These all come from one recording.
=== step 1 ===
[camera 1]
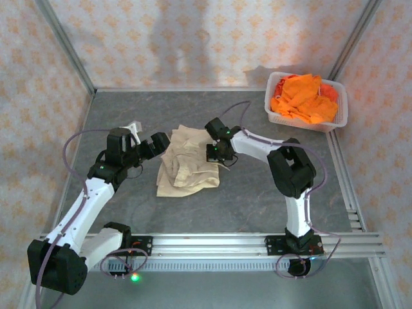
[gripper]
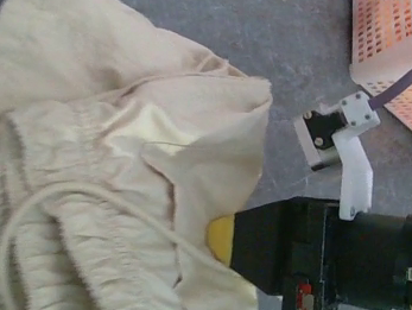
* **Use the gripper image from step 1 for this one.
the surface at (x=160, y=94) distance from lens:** 30.6 centimeters
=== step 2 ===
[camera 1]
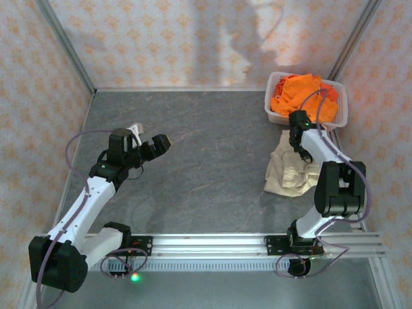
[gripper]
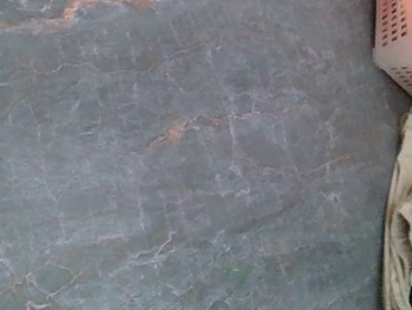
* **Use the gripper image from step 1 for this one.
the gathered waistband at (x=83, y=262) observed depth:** 24.3 centimeters
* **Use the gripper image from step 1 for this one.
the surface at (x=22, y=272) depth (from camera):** 23.4 centimeters
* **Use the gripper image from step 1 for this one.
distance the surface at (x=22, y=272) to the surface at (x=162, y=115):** 12.5 centimeters
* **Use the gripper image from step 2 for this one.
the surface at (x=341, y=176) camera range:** 48.9 centimeters
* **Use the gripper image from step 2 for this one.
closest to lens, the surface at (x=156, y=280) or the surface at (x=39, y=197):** the surface at (x=39, y=197)
